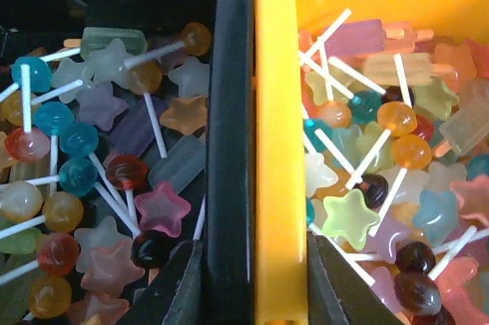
### Pushing the candies from its right side in the image, would it travel toward the edge or the middle of the photo?
the middle

### Does the candies fall inside the right half of the frame?
yes

